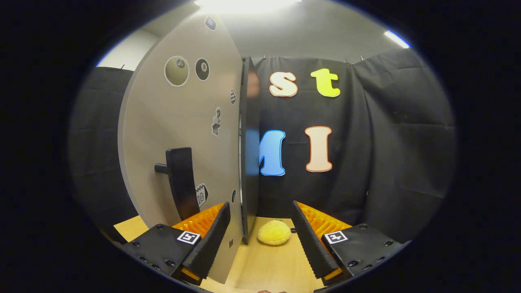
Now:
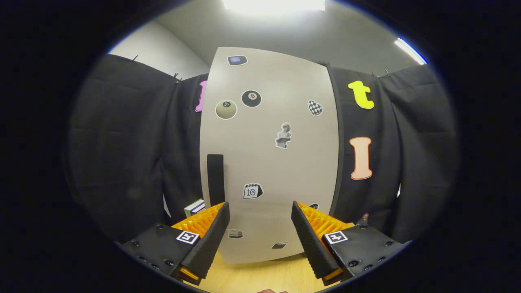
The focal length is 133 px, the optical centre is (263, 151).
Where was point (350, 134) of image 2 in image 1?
[306, 123]
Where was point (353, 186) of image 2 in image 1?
[307, 180]
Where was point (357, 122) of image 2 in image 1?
[318, 111]
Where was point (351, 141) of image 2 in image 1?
[307, 130]
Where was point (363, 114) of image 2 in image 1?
[326, 102]
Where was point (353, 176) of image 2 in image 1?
[308, 167]
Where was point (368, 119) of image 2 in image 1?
[331, 107]
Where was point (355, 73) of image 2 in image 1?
[322, 61]
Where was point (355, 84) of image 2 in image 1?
[319, 72]
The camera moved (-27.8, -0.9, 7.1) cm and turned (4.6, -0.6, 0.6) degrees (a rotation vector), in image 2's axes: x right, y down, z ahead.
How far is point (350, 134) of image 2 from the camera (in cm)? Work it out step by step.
In image 1: (306, 123)
Lens distortion: too large to triangulate
Estimated depth ≈ 70.2 cm
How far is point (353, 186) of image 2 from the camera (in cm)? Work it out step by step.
In image 1: (307, 180)
Lens distortion: too large to triangulate
Estimated depth ≈ 68.5 cm
